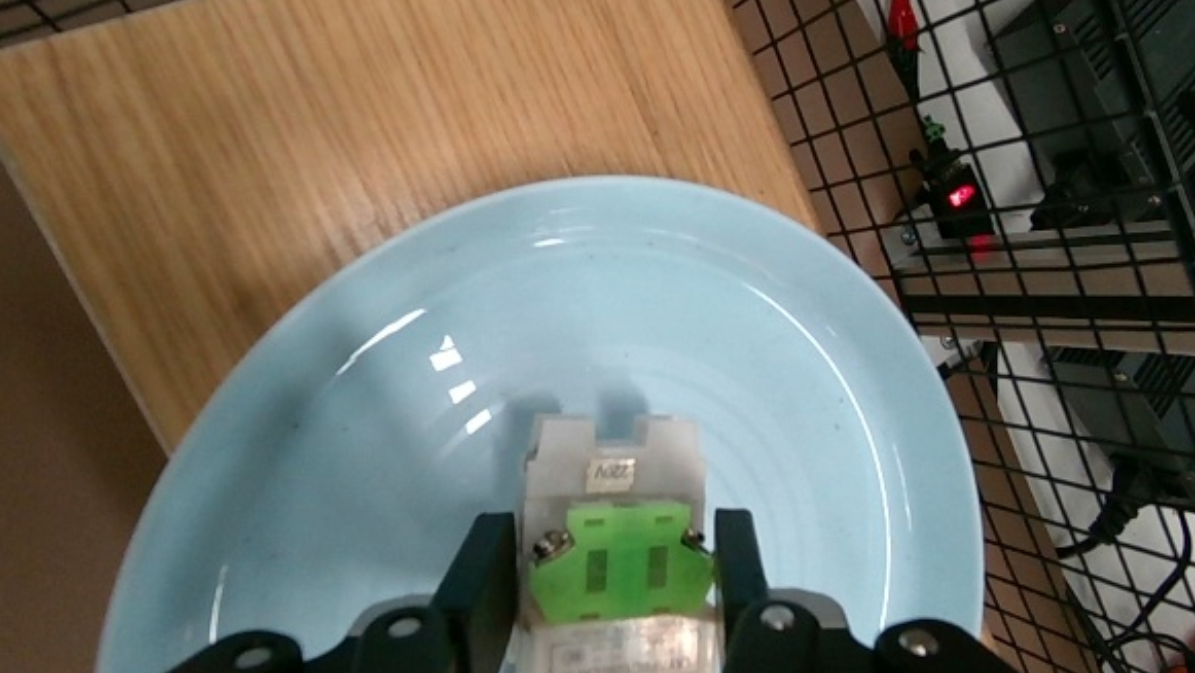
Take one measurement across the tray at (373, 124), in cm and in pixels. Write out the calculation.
Actual size ≈ 15.3 cm
Opposite edges: (58, 261), (735, 30)
Apparent size = √((735 - 58)² + (261 - 30)²) = 715 px
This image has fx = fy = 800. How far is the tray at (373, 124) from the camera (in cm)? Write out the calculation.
Depth = focal length · actual size / apparent size = 800 · 15.3 / 715 = 17.1 cm
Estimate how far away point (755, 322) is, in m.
0.195
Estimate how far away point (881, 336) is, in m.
0.195
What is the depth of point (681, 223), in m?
0.178
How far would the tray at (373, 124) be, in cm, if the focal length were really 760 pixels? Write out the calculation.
Depth = focal length · actual size / apparent size = 760 · 15.3 / 715 = 16.3 cm
